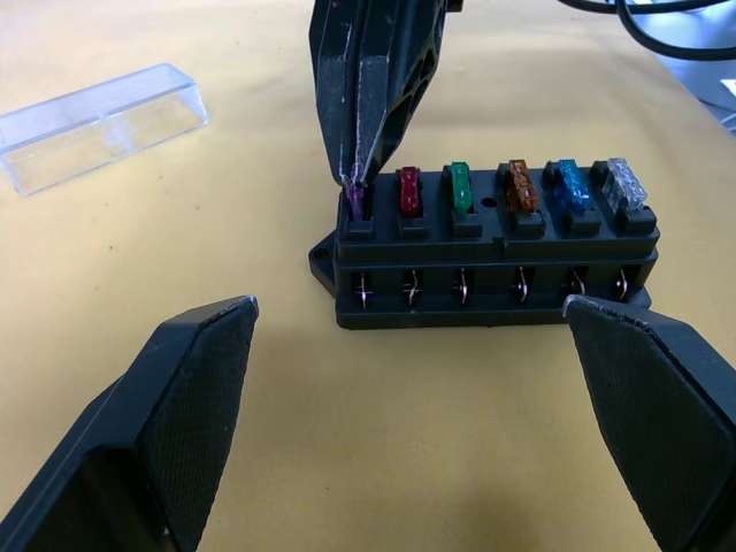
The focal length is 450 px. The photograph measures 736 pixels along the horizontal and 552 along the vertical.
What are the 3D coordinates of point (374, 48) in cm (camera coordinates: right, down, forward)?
(0.2, -5.5, 11.1)

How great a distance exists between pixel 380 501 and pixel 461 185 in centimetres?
8.8

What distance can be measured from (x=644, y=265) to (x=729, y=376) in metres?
0.074

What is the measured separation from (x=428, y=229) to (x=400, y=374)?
4.3cm

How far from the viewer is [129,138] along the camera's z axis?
22.0cm

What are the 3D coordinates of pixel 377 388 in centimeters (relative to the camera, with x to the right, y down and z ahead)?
(0.3, 3.3, 12.9)

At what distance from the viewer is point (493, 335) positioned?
141 millimetres

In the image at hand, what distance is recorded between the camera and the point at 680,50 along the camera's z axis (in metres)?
0.254

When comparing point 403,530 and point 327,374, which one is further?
point 327,374

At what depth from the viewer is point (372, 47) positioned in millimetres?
111

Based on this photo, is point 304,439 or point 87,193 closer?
point 304,439

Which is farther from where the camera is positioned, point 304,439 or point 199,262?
point 199,262

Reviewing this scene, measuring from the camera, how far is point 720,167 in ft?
0.626

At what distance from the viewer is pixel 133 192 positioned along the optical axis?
19.8 cm

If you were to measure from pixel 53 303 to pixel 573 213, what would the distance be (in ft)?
0.562

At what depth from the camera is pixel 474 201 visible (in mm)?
137

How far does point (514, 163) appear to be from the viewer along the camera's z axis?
0.138m
